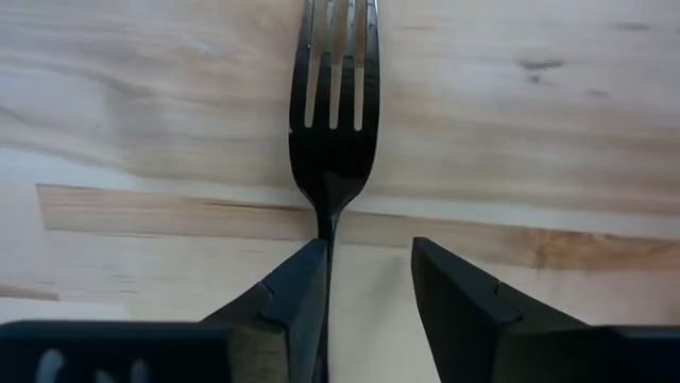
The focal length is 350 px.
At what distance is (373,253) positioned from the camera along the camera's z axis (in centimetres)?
11.7

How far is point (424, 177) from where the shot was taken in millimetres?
107

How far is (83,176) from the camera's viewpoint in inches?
4.06

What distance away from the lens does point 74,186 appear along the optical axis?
104 millimetres

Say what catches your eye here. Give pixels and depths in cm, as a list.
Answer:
- black fork [334,117]: 9.3 cm

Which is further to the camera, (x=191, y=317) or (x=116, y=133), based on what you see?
(x=191, y=317)

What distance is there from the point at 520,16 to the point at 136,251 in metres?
0.14

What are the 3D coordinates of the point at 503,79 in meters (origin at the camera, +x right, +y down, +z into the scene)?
(0.046, -0.033, 0.098)

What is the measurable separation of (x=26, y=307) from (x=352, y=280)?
0.376ft

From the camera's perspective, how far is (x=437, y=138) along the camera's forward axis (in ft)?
0.34

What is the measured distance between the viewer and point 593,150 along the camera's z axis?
10.6 cm

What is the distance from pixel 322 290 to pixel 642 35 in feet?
0.37

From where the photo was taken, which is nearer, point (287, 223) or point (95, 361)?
point (95, 361)

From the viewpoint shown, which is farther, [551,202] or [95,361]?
[551,202]

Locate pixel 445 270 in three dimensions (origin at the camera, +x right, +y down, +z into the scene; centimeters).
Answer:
(2.4, 1.8, 8.1)

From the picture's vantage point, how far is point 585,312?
13.0 centimetres

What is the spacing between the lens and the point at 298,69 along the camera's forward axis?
0.09 metres

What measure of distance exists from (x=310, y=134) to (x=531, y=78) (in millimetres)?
65
